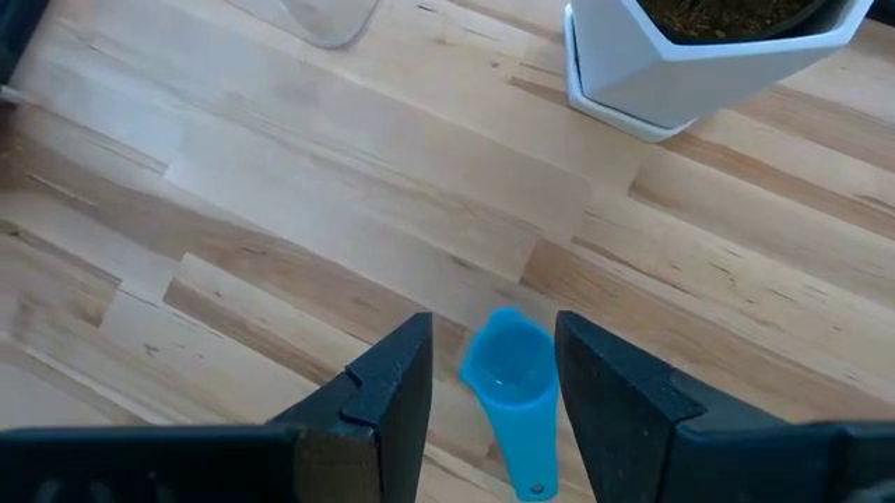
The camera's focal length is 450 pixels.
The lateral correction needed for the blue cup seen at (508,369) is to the right.
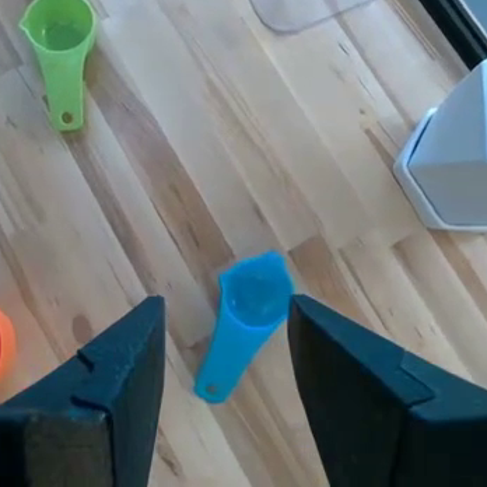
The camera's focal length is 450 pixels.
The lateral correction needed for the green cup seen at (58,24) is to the left.
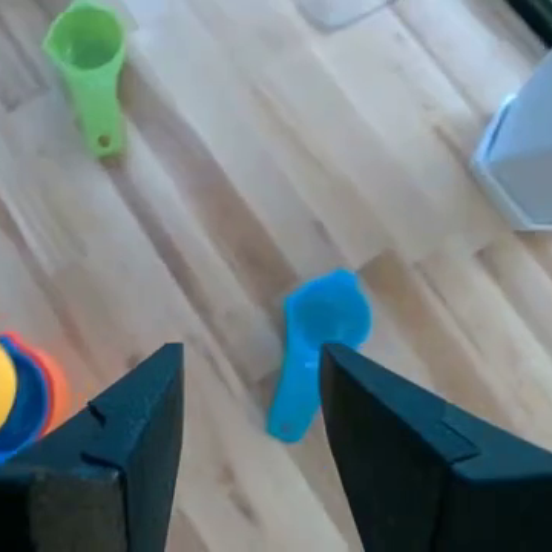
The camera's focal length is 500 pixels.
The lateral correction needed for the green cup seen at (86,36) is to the left.
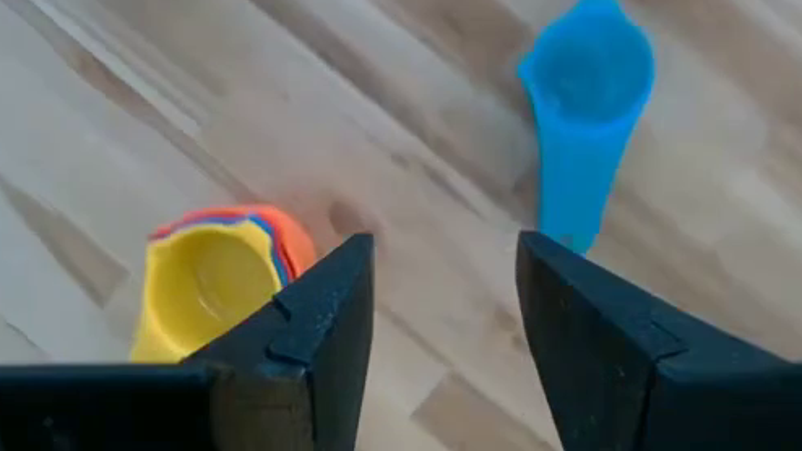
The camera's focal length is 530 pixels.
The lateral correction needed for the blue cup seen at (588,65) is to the right.
